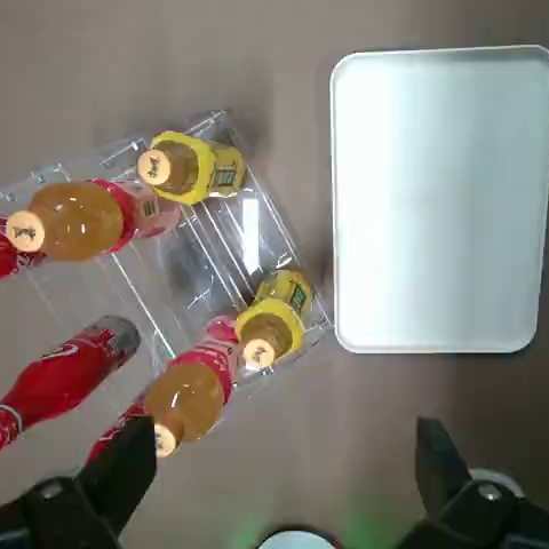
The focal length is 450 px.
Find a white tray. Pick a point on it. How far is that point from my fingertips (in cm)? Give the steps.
Where the fingertips would meet: pixel (288, 424), depth ≈ 15.6 cm
White tray: pixel (443, 132), depth ≈ 54.0 cm
Ahead = object depth − fingertip depth = 54.0 − 15.6 = 38.4 cm
Right of the fingertips ≈ 16.8 cm
Down from the fingertips ≈ -23.2 cm
Distance = √(ahead² + right² + down²) = √(38.4² + 16.8² + (-23.2)²) = 47.9 cm
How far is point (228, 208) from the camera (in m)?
0.585
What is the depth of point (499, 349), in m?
0.600
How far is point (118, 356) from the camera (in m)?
0.432
